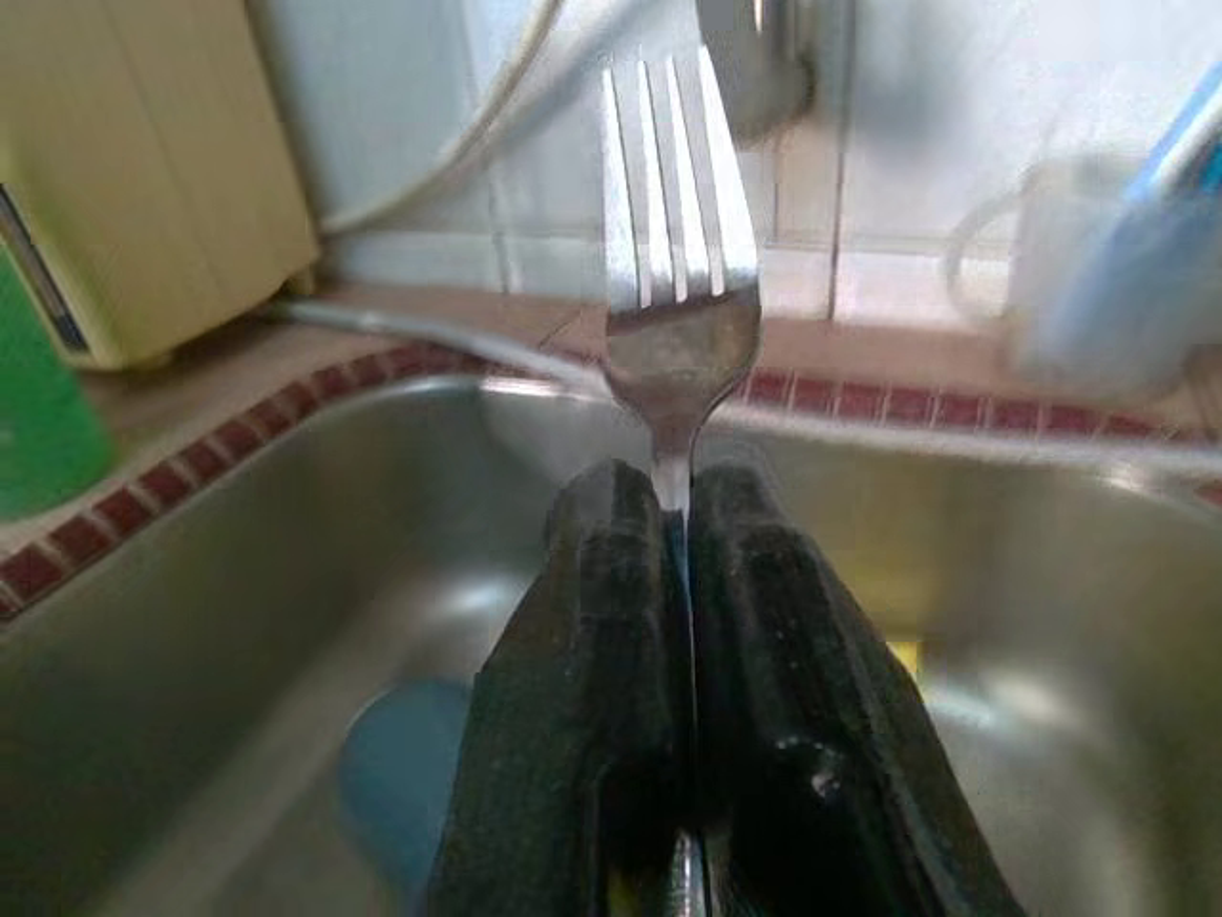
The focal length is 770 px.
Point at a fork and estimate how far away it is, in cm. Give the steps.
Location: (680, 325)
Edges: (608, 283), (757, 283)
Span in the image = 757 − 608 = 149 px
Physical span ≈ 2.4 cm
Depth = focal length × physical span / span in the image = 770 × 2.4 / 149 = 12.4 cm
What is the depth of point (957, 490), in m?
0.304
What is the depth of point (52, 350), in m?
0.298
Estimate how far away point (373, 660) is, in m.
0.404
